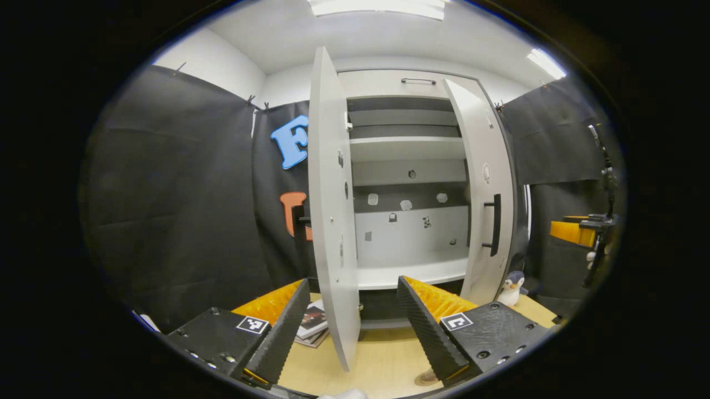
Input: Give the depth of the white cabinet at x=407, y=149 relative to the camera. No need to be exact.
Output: 53 cm
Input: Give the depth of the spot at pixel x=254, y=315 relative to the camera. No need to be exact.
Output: 7 cm
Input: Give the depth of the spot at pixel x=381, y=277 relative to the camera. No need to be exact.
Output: 47 cm
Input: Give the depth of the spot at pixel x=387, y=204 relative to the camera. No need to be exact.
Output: 68 cm
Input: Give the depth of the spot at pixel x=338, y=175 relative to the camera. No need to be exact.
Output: 27 cm
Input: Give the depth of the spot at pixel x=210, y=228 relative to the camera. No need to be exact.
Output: 59 cm
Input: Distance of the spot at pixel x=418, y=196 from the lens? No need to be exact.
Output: 67 cm
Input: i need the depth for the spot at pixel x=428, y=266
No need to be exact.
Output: 51 cm
